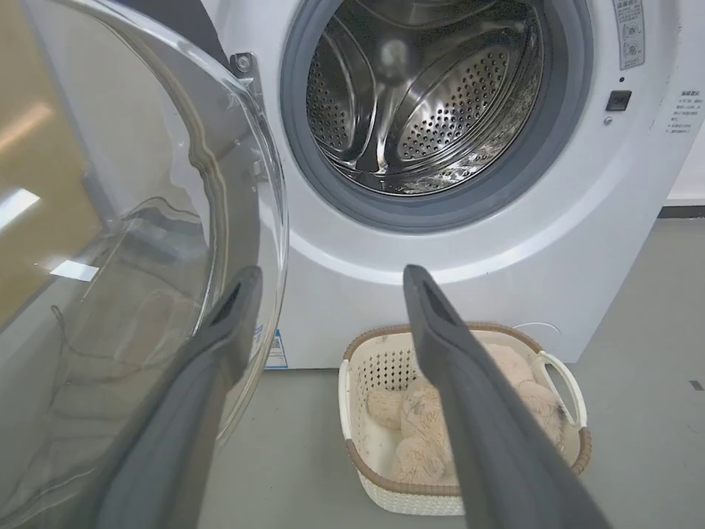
**Depth estimate for point (601, 219), please. Give it in mm.**
about 462 millimetres

**Which is further off, point (670, 48) or point (349, 383)?**
point (349, 383)

**is point (361, 249) closer than 680 millimetres to the camera
Return a boolean.**
true

**What is the depth separation between point (338, 230) and point (659, 399), the farther of the two in mm?**
about 127 millimetres

